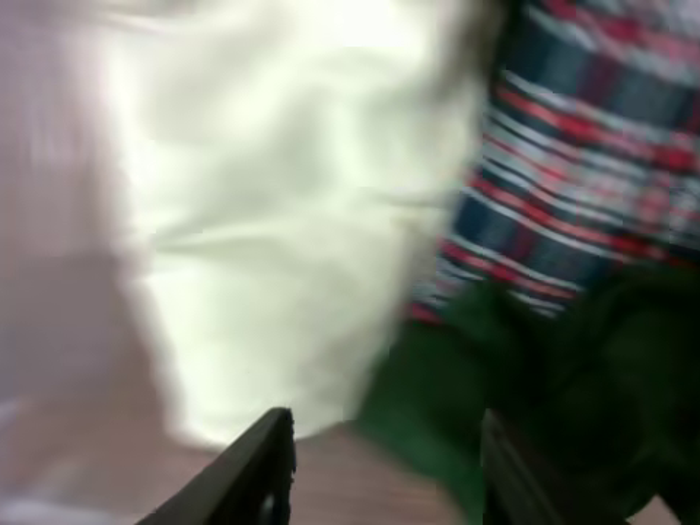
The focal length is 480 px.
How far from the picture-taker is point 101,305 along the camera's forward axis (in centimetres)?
21.0

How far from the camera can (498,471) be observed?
7.8cm

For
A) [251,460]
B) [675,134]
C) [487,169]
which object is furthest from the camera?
[487,169]

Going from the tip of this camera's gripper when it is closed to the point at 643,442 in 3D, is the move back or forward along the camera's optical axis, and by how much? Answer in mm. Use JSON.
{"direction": "forward", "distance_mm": 69}

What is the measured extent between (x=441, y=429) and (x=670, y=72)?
0.16 meters

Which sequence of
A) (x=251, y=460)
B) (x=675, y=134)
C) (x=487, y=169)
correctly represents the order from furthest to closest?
(x=487, y=169)
(x=675, y=134)
(x=251, y=460)

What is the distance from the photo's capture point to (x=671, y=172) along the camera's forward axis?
0.17m

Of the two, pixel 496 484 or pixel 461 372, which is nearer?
pixel 496 484

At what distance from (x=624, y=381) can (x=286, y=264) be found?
0.480ft

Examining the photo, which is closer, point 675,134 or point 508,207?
point 675,134

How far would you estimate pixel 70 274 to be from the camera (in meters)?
0.20

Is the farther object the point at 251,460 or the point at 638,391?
the point at 638,391

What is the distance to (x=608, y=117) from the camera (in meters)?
0.17

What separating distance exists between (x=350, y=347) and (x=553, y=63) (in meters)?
0.15

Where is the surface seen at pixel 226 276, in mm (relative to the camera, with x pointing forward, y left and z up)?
(212, 53, -6)

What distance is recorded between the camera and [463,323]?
211 mm

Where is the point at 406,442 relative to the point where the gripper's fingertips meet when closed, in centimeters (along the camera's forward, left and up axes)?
(9.9, -1.6, -4.1)

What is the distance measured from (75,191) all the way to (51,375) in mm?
77

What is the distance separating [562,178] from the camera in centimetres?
18.0

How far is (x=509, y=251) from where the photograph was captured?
20.3cm

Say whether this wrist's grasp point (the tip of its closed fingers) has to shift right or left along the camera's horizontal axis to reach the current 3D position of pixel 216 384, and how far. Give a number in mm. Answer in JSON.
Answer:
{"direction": "left", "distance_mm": 67}

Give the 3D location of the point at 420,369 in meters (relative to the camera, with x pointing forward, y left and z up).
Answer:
(0.205, -0.031, -0.047)

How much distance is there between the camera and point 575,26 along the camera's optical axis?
160 millimetres

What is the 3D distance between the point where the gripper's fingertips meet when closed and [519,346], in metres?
0.12

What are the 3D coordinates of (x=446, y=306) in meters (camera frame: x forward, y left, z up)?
(0.219, -0.046, -0.021)

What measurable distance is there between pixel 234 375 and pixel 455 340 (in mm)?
100

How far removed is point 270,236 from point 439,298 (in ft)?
0.27
